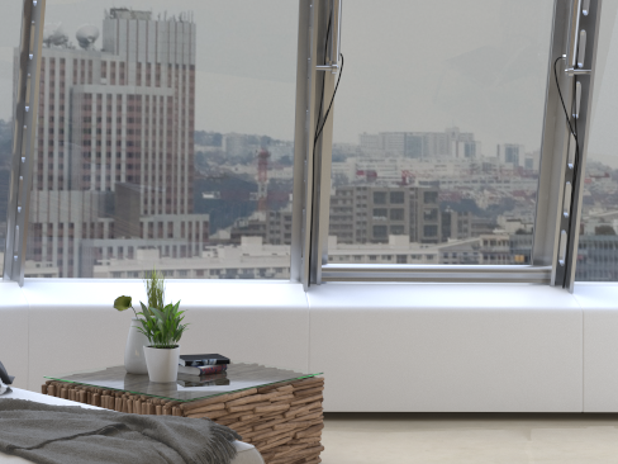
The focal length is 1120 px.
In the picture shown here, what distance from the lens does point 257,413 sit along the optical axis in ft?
16.2

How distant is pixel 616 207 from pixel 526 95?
0.90 m

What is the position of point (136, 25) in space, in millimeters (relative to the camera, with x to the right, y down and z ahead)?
(-974, -1159, 6229)

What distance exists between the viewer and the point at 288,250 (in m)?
6.73

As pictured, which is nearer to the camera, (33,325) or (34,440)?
(34,440)

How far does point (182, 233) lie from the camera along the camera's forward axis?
6.64m

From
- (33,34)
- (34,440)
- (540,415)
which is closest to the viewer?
(34,440)

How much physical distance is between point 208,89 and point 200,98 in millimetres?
68

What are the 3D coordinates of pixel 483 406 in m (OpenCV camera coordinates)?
(0.97, 0.96, 6.39)

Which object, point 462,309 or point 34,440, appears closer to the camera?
point 34,440

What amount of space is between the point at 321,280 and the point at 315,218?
36 cm

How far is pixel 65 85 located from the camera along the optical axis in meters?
6.30

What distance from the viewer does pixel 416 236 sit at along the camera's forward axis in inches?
267

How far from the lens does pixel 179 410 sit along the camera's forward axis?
458 centimetres

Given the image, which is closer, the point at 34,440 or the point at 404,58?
the point at 34,440

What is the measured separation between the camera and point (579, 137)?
6415mm

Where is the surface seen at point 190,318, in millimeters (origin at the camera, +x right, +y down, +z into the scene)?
(-655, 476, 6221)

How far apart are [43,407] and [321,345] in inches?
102

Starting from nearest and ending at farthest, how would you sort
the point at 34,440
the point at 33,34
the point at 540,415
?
the point at 34,440, the point at 33,34, the point at 540,415

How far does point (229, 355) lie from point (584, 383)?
199 centimetres

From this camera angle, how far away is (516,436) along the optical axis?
6024 millimetres

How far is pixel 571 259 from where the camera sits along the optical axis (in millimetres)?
6573

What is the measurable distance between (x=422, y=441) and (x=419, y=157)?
168cm
